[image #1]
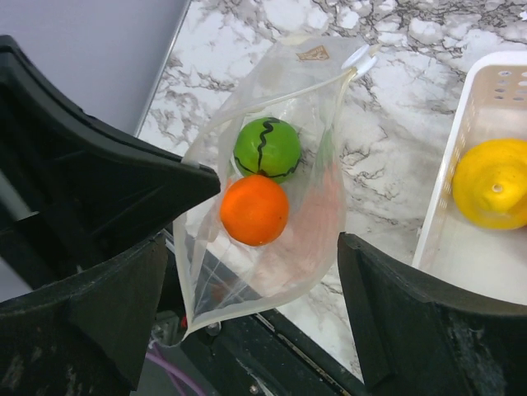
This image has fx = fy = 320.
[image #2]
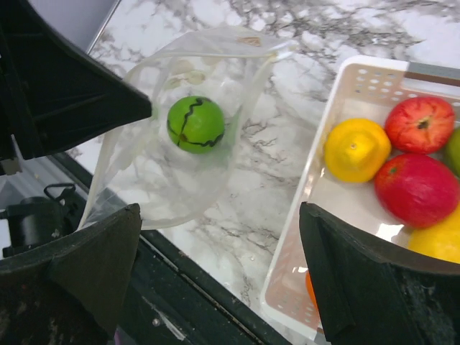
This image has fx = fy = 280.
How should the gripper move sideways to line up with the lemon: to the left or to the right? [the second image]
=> right
